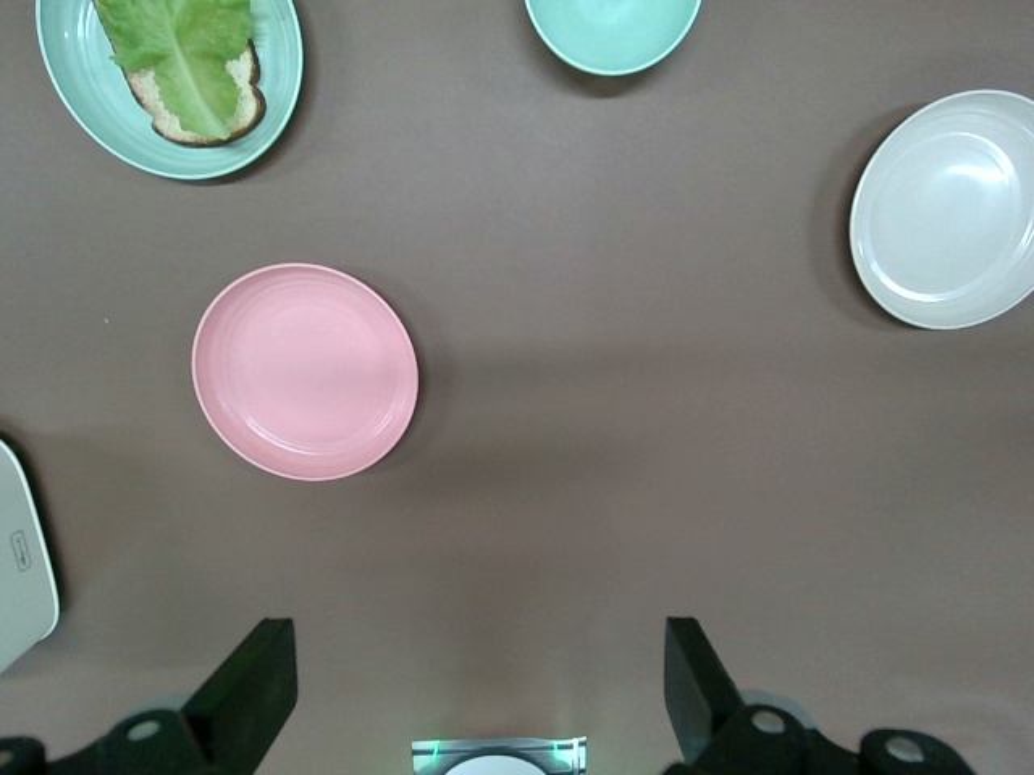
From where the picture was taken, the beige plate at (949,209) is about 54.5 cm away.
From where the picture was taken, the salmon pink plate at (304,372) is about 57.2 cm away.
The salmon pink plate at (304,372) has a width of 19.7 cm.
